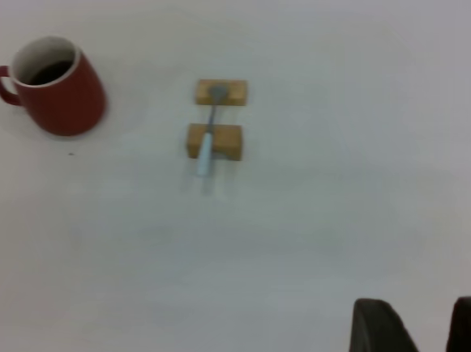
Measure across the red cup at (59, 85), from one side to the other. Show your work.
True size ≈ 8.6 cm
Opposite edges: (27, 110), (89, 63)
Apparent size = sqrt((89 - 27)^2 + (110 - 63)^2) = 78 px
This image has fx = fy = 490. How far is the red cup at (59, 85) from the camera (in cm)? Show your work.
Depth = focal length * true size / apparent size = 490 * 8.6 / 78 = 54.0 cm
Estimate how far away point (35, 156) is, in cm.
57.4
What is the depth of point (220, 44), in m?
0.646
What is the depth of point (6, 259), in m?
0.513
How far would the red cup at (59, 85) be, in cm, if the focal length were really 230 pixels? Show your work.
Depth = focal length * true size / apparent size = 230 * 8.6 / 78 = 25.4 cm
